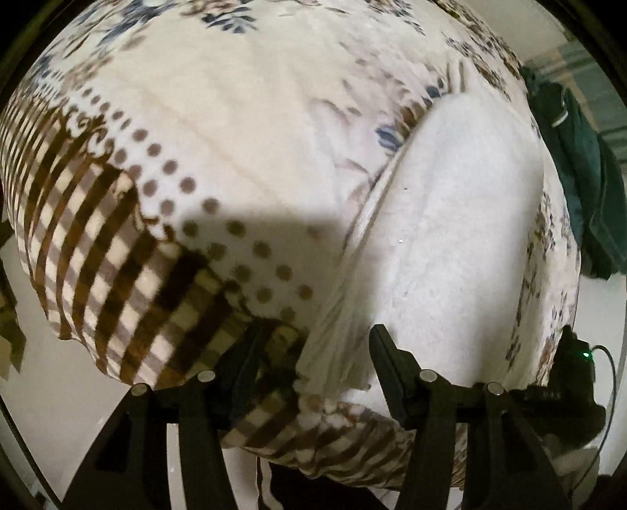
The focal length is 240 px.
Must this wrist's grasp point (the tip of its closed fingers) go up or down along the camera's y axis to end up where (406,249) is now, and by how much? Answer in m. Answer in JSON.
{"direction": "up", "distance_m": 0.044}

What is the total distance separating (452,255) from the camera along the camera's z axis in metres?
0.17

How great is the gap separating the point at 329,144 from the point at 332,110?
0.04m

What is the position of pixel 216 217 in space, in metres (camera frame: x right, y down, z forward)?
(-0.061, -0.029, 0.140)

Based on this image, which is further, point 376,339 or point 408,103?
point 408,103

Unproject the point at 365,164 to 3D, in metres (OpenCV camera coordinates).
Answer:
(0.040, -0.077, 0.173)

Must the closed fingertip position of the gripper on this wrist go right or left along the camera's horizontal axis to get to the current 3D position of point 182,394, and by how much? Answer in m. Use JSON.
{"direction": "left", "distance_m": 0.044}

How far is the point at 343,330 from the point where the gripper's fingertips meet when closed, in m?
0.02

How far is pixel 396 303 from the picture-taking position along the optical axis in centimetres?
15.8

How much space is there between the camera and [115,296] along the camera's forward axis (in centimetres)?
11.3

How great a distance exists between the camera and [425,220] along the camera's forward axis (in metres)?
0.16

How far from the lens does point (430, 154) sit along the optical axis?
16.6 centimetres

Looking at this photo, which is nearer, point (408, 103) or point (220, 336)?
point (220, 336)

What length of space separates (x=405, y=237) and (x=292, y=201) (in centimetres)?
7.8

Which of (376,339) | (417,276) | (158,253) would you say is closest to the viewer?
(376,339)

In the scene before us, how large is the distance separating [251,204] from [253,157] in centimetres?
3.4

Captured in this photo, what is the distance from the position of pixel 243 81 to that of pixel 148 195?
0.372 feet

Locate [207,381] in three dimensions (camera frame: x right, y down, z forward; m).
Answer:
(-0.037, 0.041, 0.072)

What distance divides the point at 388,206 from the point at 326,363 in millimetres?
107

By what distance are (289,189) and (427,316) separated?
137mm

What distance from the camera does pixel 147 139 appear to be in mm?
121

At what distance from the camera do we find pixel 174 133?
129 mm

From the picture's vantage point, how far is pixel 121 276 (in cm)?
11.5

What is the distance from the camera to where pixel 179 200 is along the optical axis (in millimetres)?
131

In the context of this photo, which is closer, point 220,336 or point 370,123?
point 220,336

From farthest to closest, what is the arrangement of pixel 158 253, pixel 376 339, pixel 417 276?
pixel 417 276 > pixel 158 253 > pixel 376 339

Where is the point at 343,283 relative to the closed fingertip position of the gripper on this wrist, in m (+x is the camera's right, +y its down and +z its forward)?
(0.018, -0.023, 0.017)
